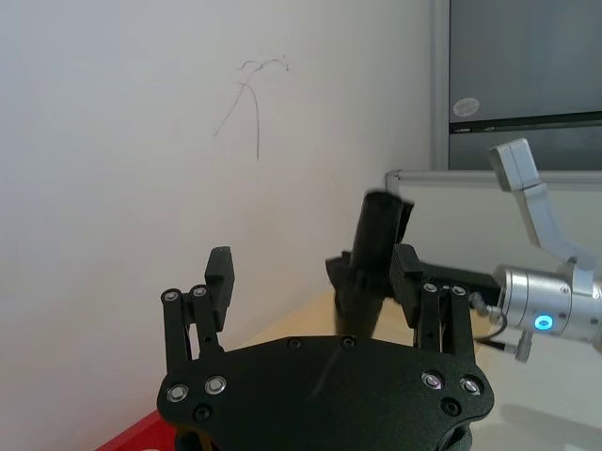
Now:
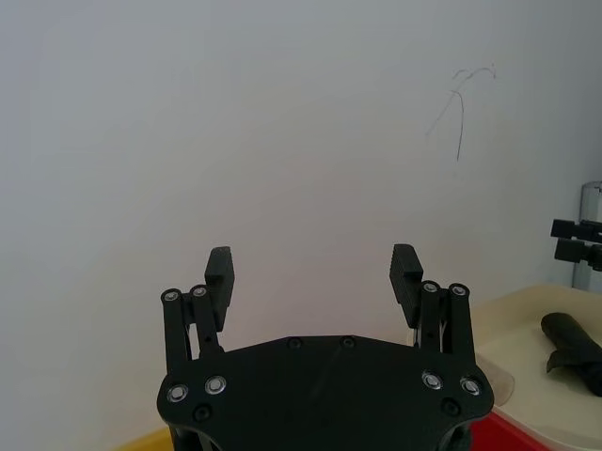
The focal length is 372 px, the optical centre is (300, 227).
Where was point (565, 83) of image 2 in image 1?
[358, 79]
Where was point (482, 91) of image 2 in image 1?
[275, 84]
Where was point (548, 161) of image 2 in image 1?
[352, 154]
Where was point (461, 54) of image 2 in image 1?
[246, 41]
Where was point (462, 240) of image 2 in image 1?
[275, 242]
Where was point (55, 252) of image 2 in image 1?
out of view
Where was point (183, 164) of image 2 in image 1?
out of view
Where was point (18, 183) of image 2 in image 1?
out of view
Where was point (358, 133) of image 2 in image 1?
[121, 133]
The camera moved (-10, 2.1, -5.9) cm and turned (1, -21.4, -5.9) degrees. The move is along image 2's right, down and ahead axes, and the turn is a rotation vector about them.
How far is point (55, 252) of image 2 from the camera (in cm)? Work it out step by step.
In image 1: out of view, so can't triangulate
Depth ≈ 34.0 cm
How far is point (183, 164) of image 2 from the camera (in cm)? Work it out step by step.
In image 1: out of view, so can't triangulate
Depth ≈ 38.8 cm
